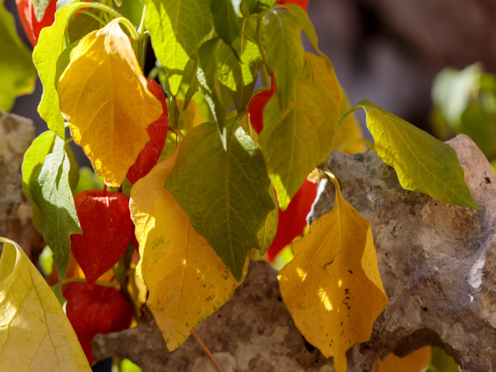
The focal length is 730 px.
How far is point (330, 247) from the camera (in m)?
0.404
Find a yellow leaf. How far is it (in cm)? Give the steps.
Position in the image: (176, 260)
Opposite edges: (151, 170), (195, 327)
Span in the image = √((195 − 151)² + (327 − 170)²) = 163 px
True span ≈ 8.5 cm
Distance from the camera = focal length × true span ÷ span in the image = 730 × 8.5 ÷ 163 = 38.1 cm
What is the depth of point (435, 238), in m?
0.427
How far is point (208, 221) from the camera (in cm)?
36.5
